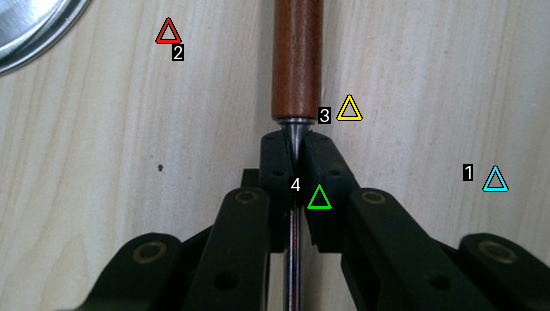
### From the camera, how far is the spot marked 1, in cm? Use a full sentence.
From the lens, the spot marked 1 is about 11.4 cm away.

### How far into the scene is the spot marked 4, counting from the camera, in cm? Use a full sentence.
The camera sees the spot marked 4 at a depth of 8.0 cm.

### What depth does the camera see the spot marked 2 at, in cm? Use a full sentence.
Seen from the camera, the spot marked 2 lies at a depth of 12.2 cm.

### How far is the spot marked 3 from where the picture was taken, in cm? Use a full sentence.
In camera coordinates, the spot marked 3 has a depth of 11.7 cm.

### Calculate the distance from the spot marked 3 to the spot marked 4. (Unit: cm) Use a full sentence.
Measured point to point, the spot marked 3 and the spot marked 4 are 5.3 cm apart.

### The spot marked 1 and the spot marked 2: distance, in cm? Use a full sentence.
As the crow flies, the spot marked 1 to the spot marked 2 is 15.1 cm.

